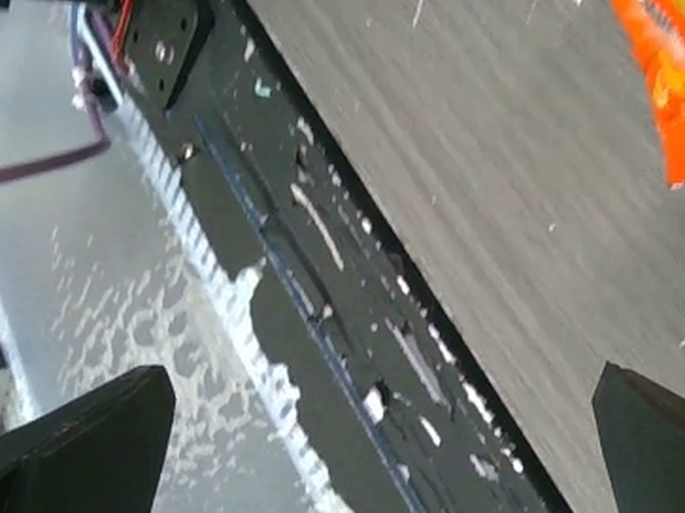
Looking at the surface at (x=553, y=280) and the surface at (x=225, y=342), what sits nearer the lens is the surface at (x=553, y=280).
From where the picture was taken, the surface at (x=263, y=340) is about 0.373 metres away.
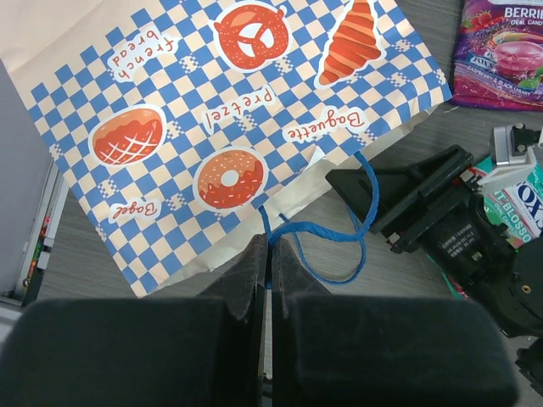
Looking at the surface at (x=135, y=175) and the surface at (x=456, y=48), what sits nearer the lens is the surface at (x=135, y=175).
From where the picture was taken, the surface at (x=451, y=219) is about 0.282 metres away.
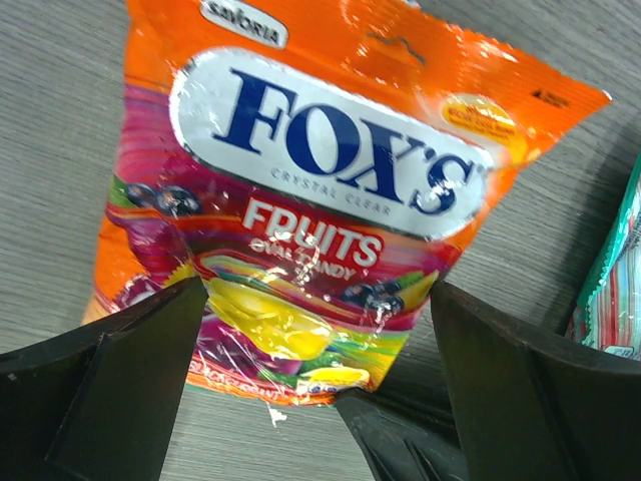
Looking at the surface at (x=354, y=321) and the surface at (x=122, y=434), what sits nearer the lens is the surface at (x=122, y=434).
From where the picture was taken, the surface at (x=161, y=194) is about 0.122 metres away.
